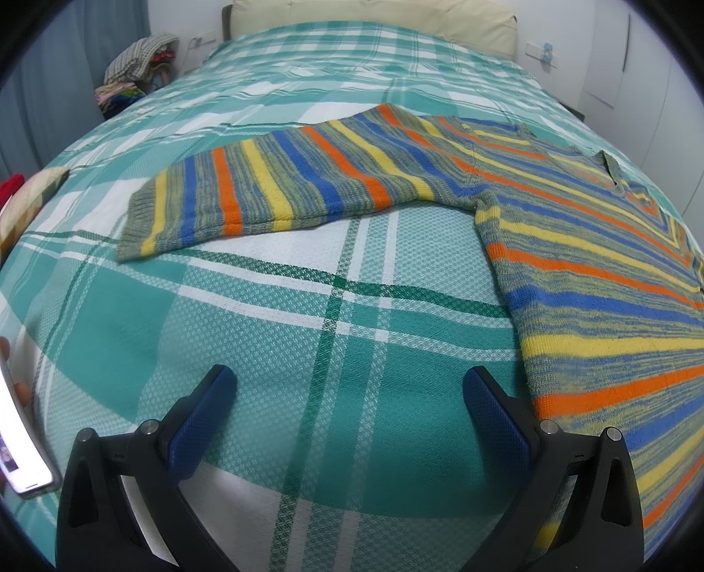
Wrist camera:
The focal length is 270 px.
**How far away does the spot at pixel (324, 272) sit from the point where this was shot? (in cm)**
12.5 cm

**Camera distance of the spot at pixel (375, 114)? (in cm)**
21.5 cm

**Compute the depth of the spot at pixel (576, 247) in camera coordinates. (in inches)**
5.3 in

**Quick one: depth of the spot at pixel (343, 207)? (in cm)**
15.0 cm

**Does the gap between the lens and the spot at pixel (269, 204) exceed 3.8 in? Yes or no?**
yes

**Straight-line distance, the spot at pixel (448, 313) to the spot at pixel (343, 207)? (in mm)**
83 mm

